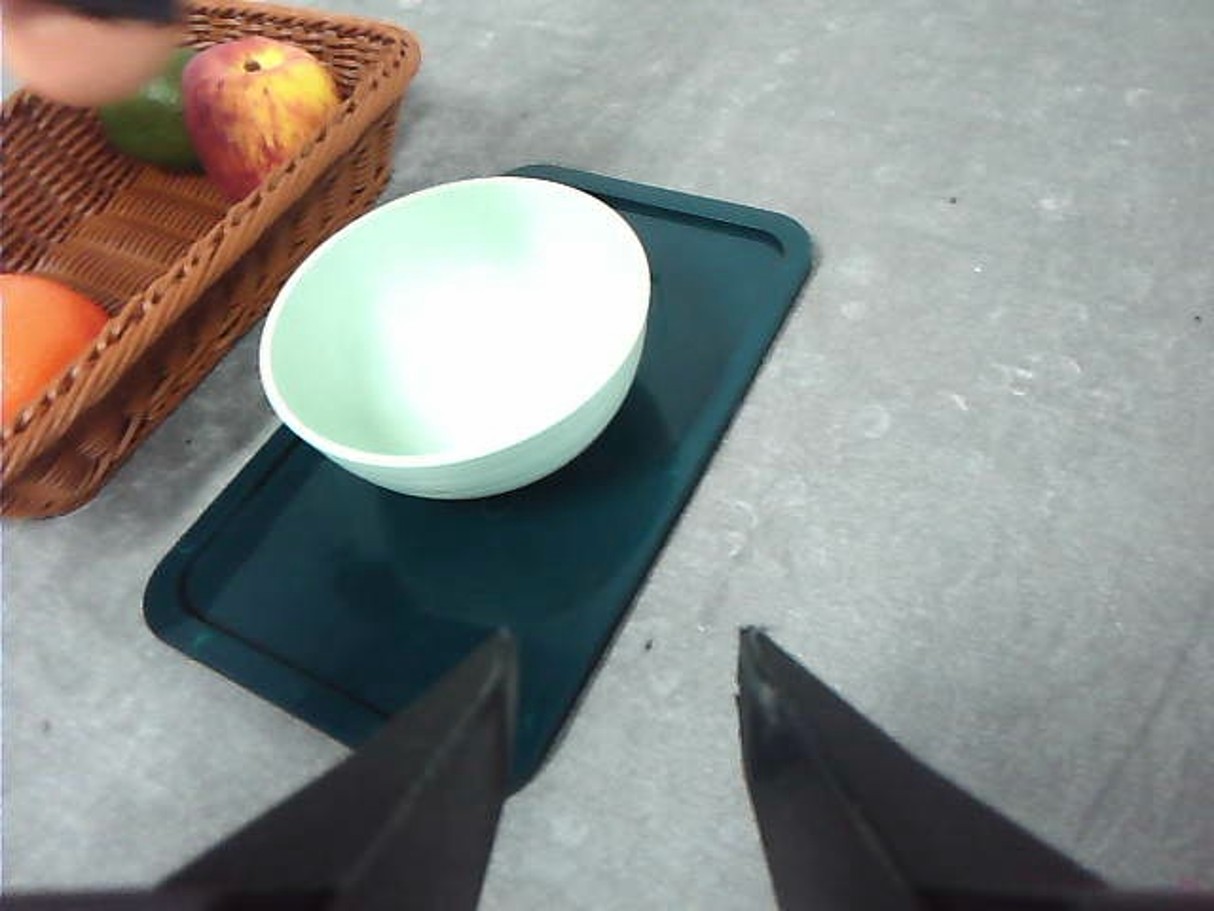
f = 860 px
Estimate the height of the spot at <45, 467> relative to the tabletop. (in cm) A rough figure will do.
3
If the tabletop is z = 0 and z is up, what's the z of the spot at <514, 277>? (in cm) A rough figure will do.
3
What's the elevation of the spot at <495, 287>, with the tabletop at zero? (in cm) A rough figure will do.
3
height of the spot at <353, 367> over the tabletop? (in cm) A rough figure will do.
3
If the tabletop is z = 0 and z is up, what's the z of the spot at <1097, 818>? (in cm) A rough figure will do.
0
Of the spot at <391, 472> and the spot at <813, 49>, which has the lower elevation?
spot at <813, 49>
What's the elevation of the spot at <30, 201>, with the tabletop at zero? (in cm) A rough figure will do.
3
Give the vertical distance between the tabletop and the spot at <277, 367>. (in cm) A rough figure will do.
6
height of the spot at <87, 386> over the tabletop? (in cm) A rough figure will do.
6
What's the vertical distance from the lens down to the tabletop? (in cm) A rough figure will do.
26
